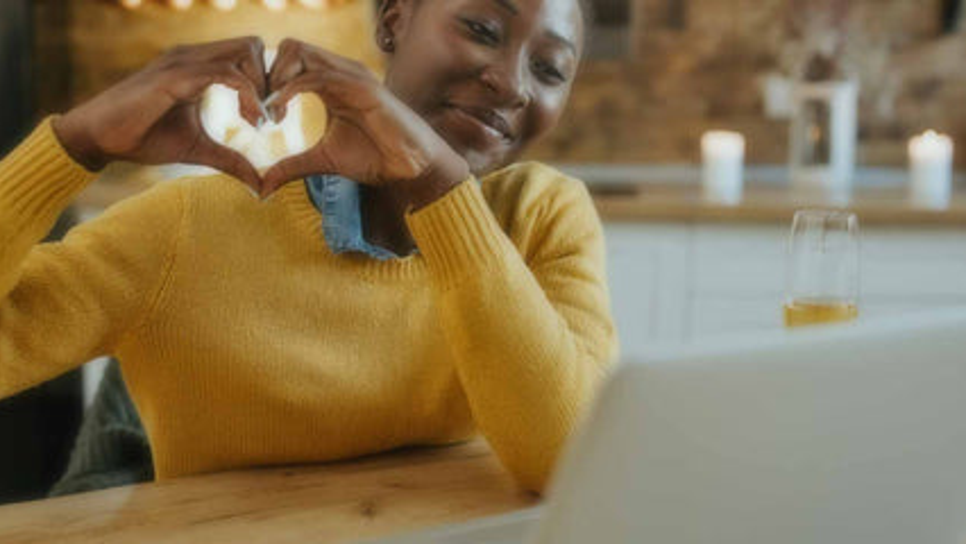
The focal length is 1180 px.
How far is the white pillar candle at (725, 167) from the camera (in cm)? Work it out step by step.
Edge pixels: (723, 130), (723, 204)
Physical size: about 17.7 cm
Apparent size = 204 - 130 = 74 px
Depth = focal length * physical size / apparent size = 1180 * 17.7 / 74 = 282.2 cm
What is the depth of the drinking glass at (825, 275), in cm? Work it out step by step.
Edge pixels: (825, 209), (820, 325)
Physical size: about 9.7 cm
Apparent size = sqrt((825 - 820)^2 + (325 - 209)^2) = 116 px
Depth = focal length * physical size / apparent size = 1180 * 9.7 / 116 = 98.7 cm
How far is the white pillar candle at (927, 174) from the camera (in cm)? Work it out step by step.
Edge pixels: (930, 129), (930, 207)
Physical size: about 18.5 cm
Apparent size = 207 - 129 = 78 px
Depth = focal length * physical size / apparent size = 1180 * 18.5 / 78 = 279.9 cm
